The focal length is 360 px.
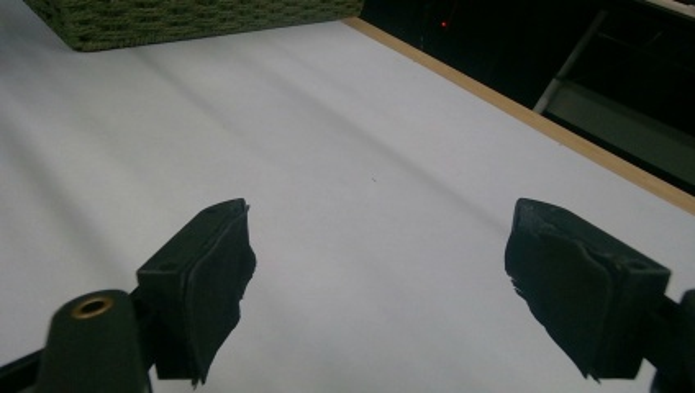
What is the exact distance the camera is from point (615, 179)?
0.343 metres

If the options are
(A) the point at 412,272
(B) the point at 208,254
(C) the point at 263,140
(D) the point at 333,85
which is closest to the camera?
(B) the point at 208,254

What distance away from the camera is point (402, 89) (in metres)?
0.385

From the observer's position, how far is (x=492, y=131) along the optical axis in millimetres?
359

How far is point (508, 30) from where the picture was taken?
1.438 metres

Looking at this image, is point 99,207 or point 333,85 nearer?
point 99,207

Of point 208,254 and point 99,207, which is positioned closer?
point 208,254

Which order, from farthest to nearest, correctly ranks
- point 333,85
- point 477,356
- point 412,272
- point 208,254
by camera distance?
point 333,85 → point 412,272 → point 477,356 → point 208,254

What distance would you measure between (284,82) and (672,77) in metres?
1.592

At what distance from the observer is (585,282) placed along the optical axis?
0.225ft

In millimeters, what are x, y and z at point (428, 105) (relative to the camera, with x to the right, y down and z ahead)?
(86, -96, 371)

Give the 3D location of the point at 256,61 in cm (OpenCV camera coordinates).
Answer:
(-9.0, -13.8, 35.8)

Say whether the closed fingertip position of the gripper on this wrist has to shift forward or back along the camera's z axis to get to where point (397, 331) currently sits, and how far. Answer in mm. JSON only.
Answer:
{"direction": "forward", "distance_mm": 70}

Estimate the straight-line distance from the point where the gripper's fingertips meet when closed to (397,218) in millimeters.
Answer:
132

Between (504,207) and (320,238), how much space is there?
0.152m

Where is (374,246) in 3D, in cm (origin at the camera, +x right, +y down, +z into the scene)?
(1.8, 3.0, 21.9)

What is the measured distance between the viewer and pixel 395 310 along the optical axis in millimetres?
191

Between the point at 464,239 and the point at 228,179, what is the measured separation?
0.534 feet

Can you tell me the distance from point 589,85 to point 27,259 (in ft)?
5.653

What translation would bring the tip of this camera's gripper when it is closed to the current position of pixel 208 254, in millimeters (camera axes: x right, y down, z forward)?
(-36, 3, -42)

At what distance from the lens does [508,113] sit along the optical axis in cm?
43.6

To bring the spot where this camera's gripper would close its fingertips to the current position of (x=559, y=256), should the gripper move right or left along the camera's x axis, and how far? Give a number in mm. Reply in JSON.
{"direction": "right", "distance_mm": 36}

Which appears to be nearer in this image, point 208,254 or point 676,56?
point 208,254

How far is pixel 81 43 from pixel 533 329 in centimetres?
40.0

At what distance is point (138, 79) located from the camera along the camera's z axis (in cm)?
29.1

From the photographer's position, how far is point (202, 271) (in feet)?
0.221

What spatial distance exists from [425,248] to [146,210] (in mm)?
168
